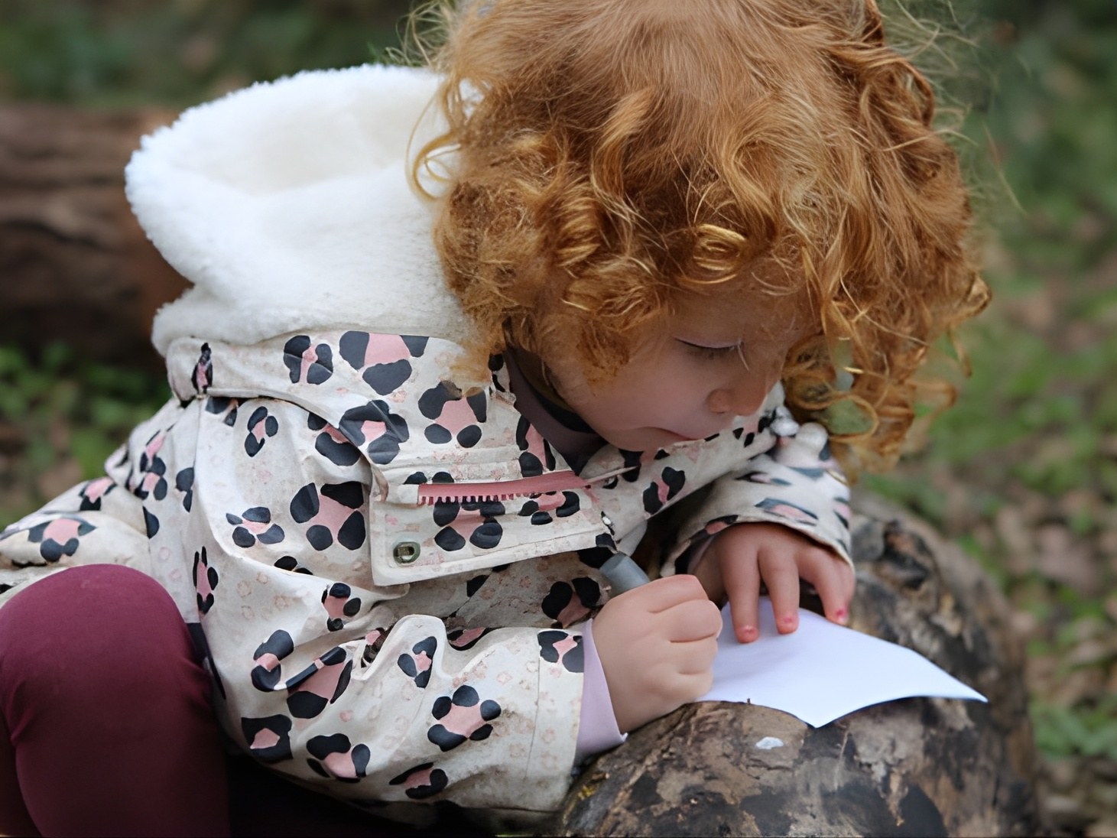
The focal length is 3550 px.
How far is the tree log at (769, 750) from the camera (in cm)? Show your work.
Opposite edges: (552, 831), (1039, 828)
Physical size ~ 22.6 cm
Size in pixels = sqrt((1039 - 552)**2 + (831 - 828)**2) = 487 px
Depth = focal length * physical size / size in pixels = 3550 * 22.6 / 487 = 164.7 cm
